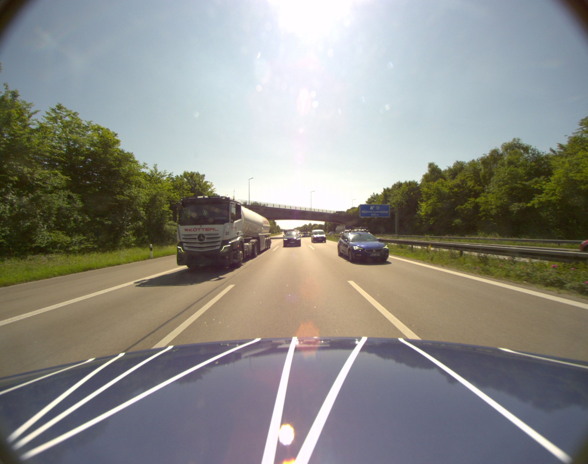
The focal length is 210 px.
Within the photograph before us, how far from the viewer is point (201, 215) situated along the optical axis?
9.82 m

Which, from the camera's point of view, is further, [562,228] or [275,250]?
[562,228]

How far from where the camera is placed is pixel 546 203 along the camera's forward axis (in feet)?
75.8

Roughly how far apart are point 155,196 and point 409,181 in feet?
194

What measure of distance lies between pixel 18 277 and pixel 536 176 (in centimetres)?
5129

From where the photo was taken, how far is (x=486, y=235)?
30951 mm

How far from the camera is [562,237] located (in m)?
22.5

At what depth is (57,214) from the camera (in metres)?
11.6

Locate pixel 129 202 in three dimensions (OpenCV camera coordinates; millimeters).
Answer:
(-13660, -2660, 17064)

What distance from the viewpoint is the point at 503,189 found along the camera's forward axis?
94.0 ft

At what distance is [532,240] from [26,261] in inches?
1597

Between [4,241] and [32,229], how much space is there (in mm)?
1081

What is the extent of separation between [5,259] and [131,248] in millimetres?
7448

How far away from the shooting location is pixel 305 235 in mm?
63987

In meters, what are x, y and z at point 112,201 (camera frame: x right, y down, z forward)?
(-14.23, -2.51, 16.09)

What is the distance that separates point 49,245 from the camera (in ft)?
38.0

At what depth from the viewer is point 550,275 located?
19.3 ft

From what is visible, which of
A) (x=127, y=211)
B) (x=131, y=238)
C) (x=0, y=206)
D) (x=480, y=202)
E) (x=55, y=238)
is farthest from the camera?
(x=480, y=202)

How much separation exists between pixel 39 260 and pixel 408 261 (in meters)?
19.1

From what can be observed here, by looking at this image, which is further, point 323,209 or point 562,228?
point 323,209

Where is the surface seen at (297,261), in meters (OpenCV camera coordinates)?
(0.16, 1.53, 11.78)

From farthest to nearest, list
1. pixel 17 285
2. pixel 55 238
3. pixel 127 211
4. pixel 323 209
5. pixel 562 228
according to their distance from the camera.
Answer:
pixel 323 209
pixel 562 228
pixel 127 211
pixel 55 238
pixel 17 285

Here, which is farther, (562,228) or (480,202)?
(480,202)
